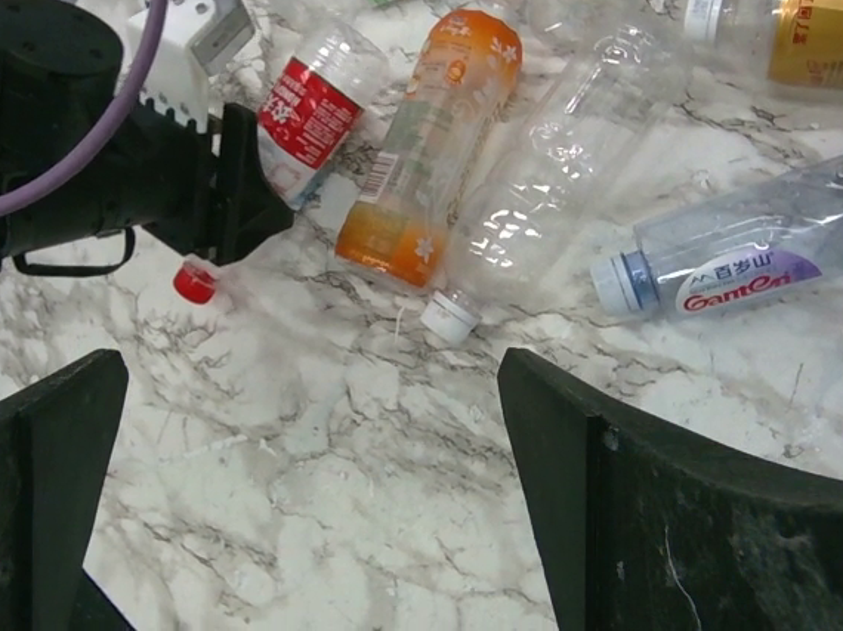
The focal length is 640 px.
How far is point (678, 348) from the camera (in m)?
0.354
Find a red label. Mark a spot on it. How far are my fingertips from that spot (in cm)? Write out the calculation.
Where the fingertips would meet: pixel (308, 360), depth ≈ 14.9 cm
Red label: pixel (308, 114), depth ≈ 41.9 cm
Ahead = object depth - fingertip depth = 41.9 - 14.9 = 27.0 cm
Right of the fingertips ≈ -1.2 cm
Down from the fingertips ≈ -12.7 cm
Straight-line distance = sqrt(ahead^2 + right^2 + down^2) = sqrt(27.0^2 + (-1.2)^2 + (-12.7)^2) = 29.9 cm
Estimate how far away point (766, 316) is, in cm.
33.8
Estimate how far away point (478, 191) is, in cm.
38.7
